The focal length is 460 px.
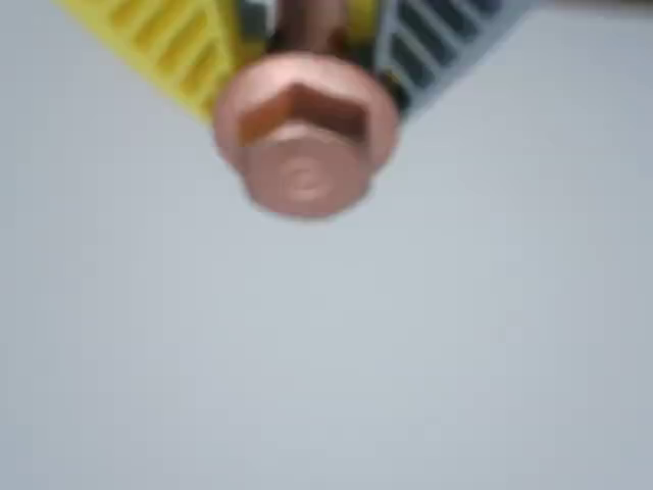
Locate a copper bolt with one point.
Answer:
(304, 134)

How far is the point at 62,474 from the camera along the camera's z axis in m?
0.478

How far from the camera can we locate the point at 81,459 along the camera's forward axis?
18.78 inches

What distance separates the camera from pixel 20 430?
0.480 meters

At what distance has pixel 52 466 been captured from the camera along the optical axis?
47.8 centimetres

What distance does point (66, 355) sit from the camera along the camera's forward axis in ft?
1.568

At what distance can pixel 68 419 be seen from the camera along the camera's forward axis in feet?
1.569
